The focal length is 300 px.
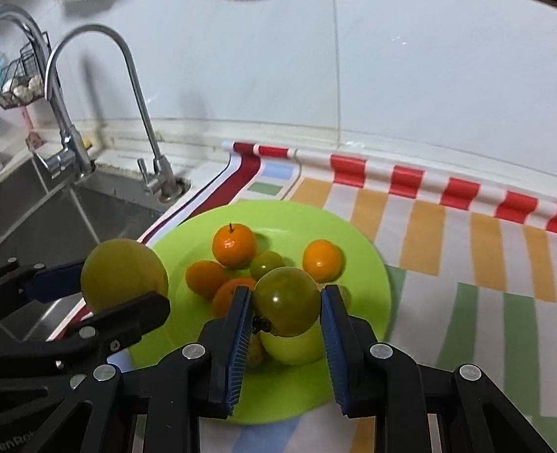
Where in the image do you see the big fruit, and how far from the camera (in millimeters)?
(123,274), 136 millimeters

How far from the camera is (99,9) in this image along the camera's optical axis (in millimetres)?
353

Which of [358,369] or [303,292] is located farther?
[303,292]

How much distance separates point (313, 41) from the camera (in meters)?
0.284

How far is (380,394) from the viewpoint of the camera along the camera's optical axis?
0.063 meters

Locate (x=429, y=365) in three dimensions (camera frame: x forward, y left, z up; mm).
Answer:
(186, -110, -104)

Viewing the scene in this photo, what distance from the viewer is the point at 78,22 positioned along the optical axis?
1.280 feet

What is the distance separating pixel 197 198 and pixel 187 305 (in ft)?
0.554

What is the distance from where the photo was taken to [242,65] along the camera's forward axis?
1.115ft

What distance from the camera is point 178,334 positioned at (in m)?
0.220

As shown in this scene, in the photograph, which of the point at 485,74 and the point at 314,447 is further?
the point at 485,74

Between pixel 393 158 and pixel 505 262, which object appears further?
pixel 393 158

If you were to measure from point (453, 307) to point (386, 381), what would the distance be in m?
0.200

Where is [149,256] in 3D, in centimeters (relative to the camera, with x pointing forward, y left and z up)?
(15.0, 6.8, -1.6)

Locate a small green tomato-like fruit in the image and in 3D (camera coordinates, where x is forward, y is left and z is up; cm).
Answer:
[285, 305], at (10.8, -0.3, -2.9)

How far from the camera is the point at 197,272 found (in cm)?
24.0

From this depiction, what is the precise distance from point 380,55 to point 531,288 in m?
0.281

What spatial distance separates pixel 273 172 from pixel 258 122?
0.072 meters

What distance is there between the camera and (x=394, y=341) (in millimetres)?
207
